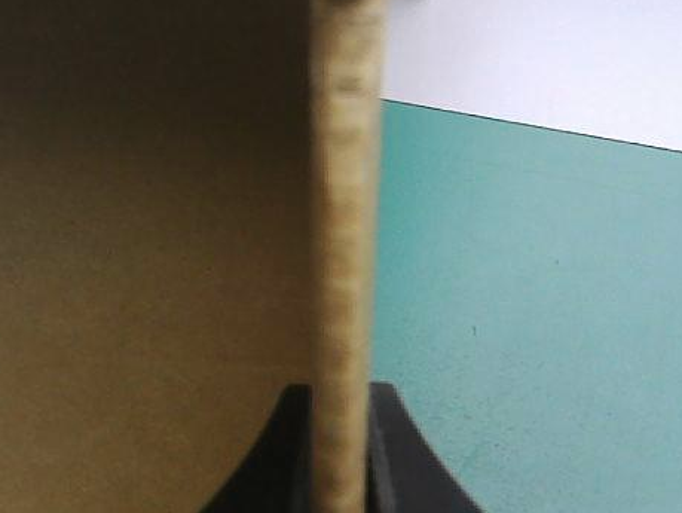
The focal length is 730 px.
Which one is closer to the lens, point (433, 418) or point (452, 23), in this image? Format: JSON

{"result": "point (433, 418)"}

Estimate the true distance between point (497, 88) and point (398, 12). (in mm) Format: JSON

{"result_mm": 148}

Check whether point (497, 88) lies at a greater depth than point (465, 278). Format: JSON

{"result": true}

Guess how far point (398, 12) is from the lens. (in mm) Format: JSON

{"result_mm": 757}

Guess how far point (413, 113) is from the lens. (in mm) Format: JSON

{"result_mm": 683}

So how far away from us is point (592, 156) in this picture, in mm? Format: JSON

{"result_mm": 637}

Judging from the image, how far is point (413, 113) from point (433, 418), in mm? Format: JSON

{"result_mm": 299}

